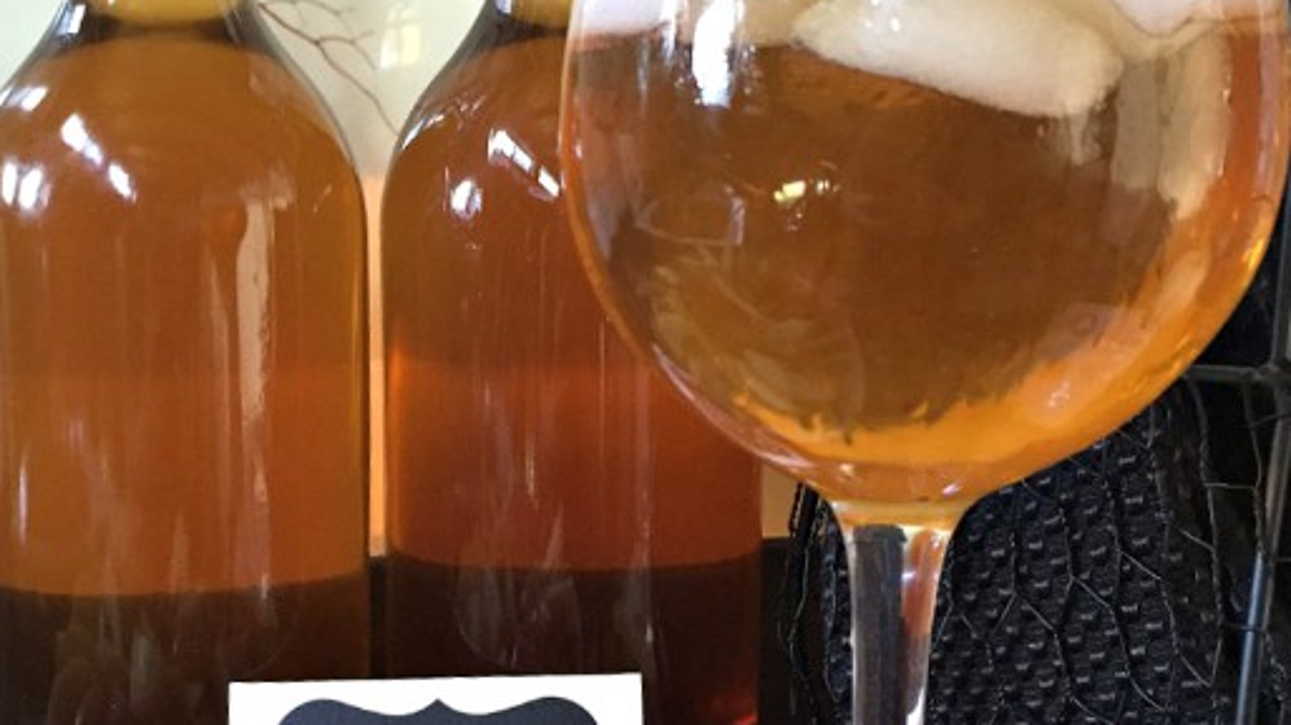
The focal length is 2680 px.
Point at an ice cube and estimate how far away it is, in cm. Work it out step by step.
Position in the image: (970, 49)
Edges: (799, 18), (1116, 71)
Size in the image = sqrt((1116 - 799)^2 + (71 - 18)^2) = 321 px
Actual size ≈ 4.7 cm
Depth = focal length * actual size / size in the image = 2680 * 4.7 / 321 = 39.2 cm
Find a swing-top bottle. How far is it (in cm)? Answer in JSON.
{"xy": [544, 368], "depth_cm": 60.9}
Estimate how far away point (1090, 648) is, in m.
0.519
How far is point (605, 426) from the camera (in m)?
0.610
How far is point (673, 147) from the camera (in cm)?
41.5
